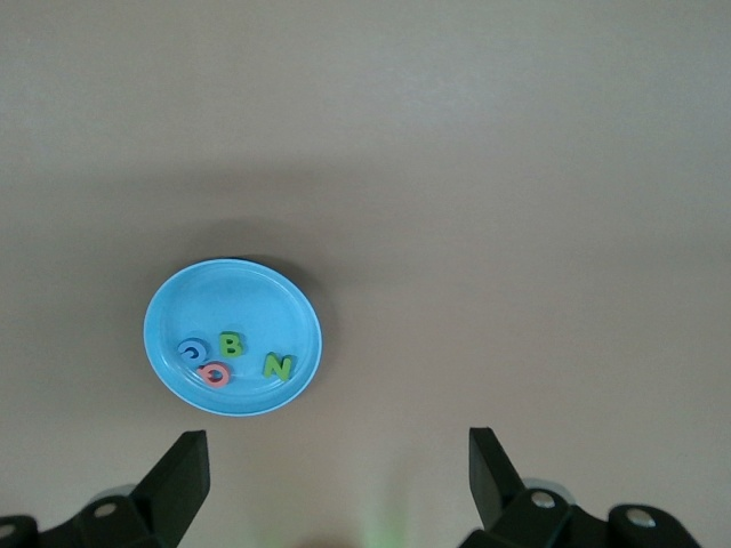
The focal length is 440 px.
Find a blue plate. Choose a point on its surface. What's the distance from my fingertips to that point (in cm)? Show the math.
Where the fingertips would meet: at (339, 436), depth ≈ 16.4 cm
Blue plate: at (232, 331), depth ≈ 51.5 cm
Forward = object depth - fingertip depth = 51.5 - 16.4 = 35.1 cm
Right of the fingertips ≈ -14.8 cm
Down from the fingertips ≈ 0.5 cm
Distance = sqrt(forward^2 + right^2 + down^2) = sqrt(35.1^2 + (-14.8)^2 + 0.5^2) = 38.1 cm
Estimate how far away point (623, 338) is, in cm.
54.6
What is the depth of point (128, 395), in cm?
54.4
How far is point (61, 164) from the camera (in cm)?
45.3
